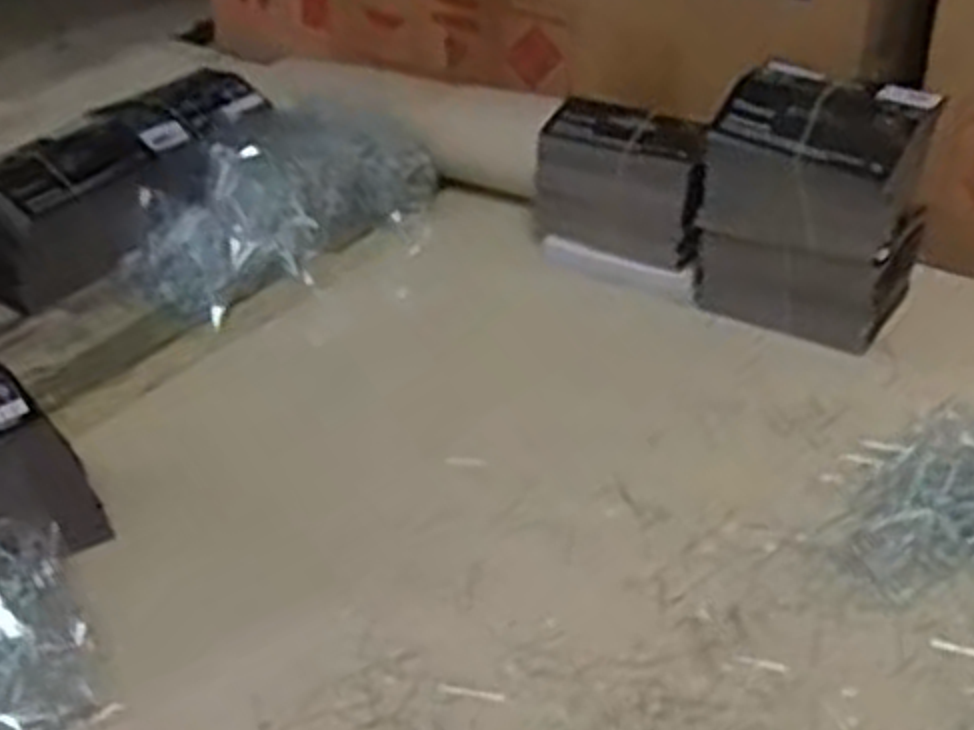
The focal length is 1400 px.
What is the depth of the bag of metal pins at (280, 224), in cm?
88.7
